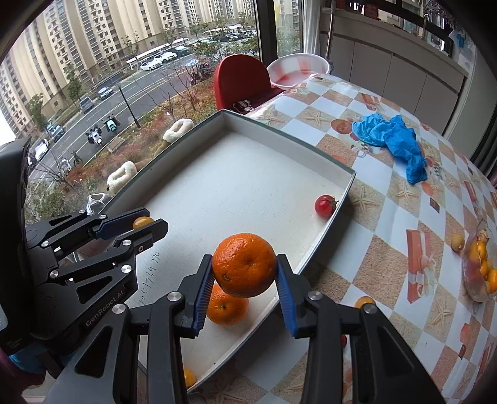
How wide must the gripper open to fit around the large orange seen at 244,260? Report lengths in m. Use a full sentence. The width of the large orange seen at 244,260 is 0.036 m.
which one is more distant the large orange seen at 244,260 or the small red fruit seen at 325,205
Use a full sentence. Of the pair the large orange seen at 244,260 and the small red fruit seen at 325,205, the one farther out is the small red fruit.
